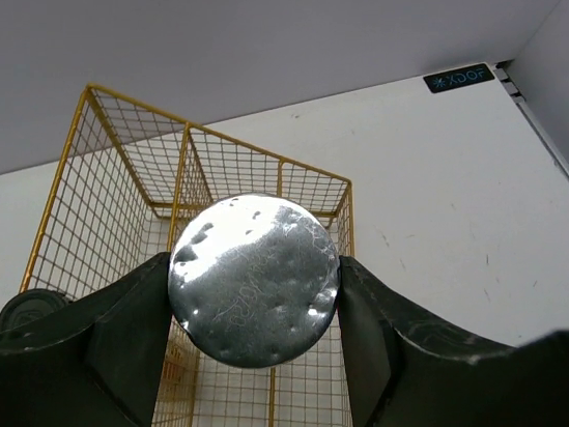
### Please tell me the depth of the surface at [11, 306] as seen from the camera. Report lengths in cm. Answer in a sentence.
The surface at [11, 306] has a depth from the camera of 17.5 centimeters.

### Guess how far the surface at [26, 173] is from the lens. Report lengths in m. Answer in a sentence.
From the lens, the surface at [26, 173] is about 0.519 meters away.

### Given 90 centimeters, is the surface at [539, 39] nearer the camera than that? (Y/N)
Y.

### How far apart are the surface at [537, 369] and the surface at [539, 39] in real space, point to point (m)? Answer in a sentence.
The actual distance between the surface at [537, 369] and the surface at [539, 39] is close to 0.728 meters.

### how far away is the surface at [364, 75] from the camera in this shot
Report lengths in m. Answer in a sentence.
The z-distance from the camera to the surface at [364, 75] is 0.581 meters.

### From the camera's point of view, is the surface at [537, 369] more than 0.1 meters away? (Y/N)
N.

